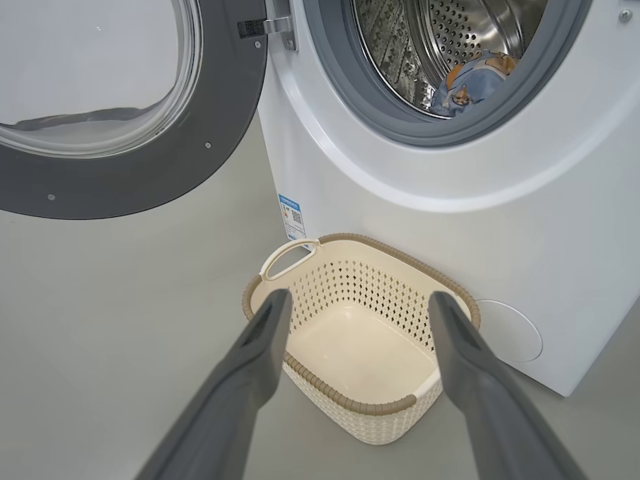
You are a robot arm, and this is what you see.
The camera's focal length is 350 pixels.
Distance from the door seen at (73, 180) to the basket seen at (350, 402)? 41.8 centimeters
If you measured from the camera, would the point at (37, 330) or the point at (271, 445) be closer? The point at (271, 445)
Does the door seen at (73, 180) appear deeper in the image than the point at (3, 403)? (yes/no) No
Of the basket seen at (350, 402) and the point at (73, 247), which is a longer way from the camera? The point at (73, 247)
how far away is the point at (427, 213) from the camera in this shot 42.8 centimeters
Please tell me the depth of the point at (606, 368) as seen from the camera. 43.2 centimeters
